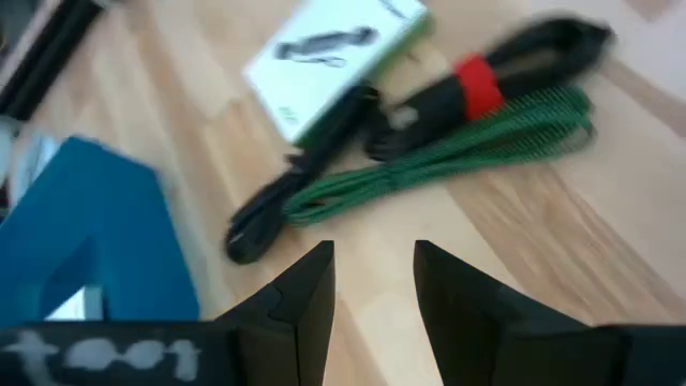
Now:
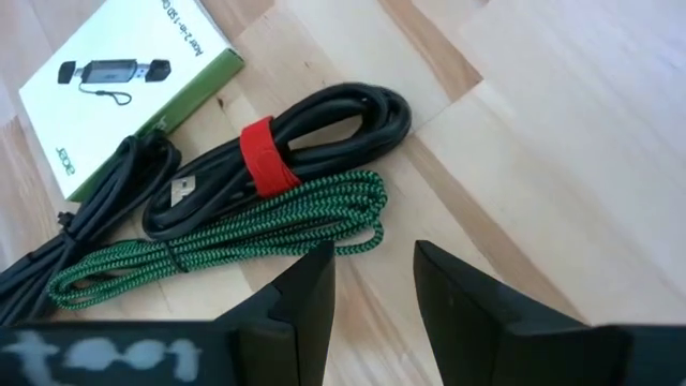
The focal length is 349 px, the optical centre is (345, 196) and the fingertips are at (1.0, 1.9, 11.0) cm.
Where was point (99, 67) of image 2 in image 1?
[315, 42]
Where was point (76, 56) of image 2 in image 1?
[292, 37]
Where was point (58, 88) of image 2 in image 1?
[278, 63]
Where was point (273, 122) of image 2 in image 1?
[484, 54]
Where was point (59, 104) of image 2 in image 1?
[280, 74]
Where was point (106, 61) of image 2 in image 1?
[320, 38]
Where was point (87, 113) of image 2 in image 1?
[303, 77]
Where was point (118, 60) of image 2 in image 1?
[328, 35]
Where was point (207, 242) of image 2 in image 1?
[425, 159]
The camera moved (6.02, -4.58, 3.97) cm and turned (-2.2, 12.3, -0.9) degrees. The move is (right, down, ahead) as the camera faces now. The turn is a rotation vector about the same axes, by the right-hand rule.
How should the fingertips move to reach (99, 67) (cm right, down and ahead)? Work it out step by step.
Same point in image 1: (315, 42)
Lens distortion: small
With the camera's turn undone = (315, 42) rotated by (2.2, -12.3, 0.9) degrees = (238, 18)
Parallax in x = 238 − 99 = 139 px
Pixels from centre = 238 − 345 = -107 px
Depth = (focal length × move right − pixels from centre × move ahead) ÷ parallax = (349 × 6.02 − (-107) × 3.97) ÷ 139 = (2100.98 − (-424.79)) ÷ 139 = 2525.77 ÷ 139 = 18.2 cm
Right of the camera ≈ -13.1 cm
Down from the camera ≈ -6.8 cm
Offset = (right, down, depth) − fingertips = (-13.1, -6.8, 18.2) − (1.0, 1.9, 11.0) = (-14.1, -8.7, 7.2) cm
If I closed now, would that point be between the fingertips? no
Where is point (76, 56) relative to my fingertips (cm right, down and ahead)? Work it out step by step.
Same point in image 1: (292, 37)
Lens distortion: small
With the camera's turn undone = (292, 37) rotated by (2.2, -12.3, 0.9) degrees = (213, 9)
Parallax in x = 213 − 76 = 137 px
Pixels from centre = 213 − 345 = -132 px
Depth = (focal length × move right − pixels from centre × move ahead) ÷ parallax = (349 × 6.02 − (-132) × 3.97) ÷ 137 = (2100.98 − (-524.04)) ÷ 137 = 2625.02 ÷ 137 = 19.2 cm
Right of the camera ≈ -15.1 cm
Down from the camera ≈ -7.8 cm
Offset = (right, down, depth) − fingertips = (-15.1, -7.8, 19.2) − (1.0, 1.9, 11.0) = (-16.1, -9.7, 8.2) cm
If I closed now, would that point be between the fingertips? no
